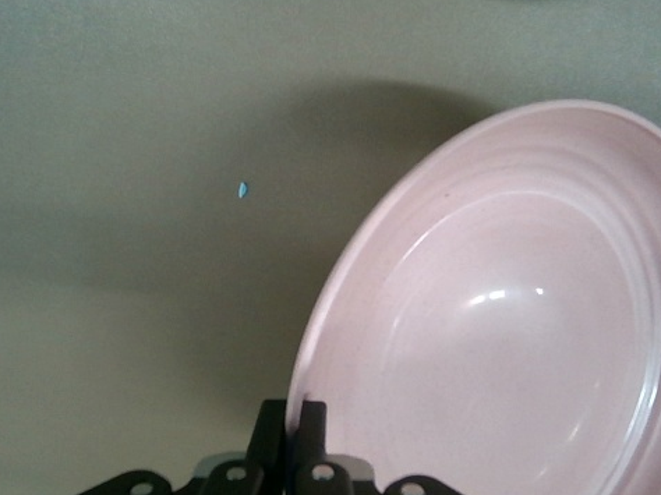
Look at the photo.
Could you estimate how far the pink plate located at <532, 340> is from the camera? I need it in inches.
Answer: 7.7 in
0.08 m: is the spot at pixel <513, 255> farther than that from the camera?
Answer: yes
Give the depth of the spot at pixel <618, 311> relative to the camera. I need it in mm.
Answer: 203 mm
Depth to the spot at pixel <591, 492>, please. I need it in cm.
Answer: 21.5 cm
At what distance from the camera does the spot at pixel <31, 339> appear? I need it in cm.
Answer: 29.1 cm
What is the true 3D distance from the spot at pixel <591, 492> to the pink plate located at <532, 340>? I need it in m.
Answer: 0.074 m
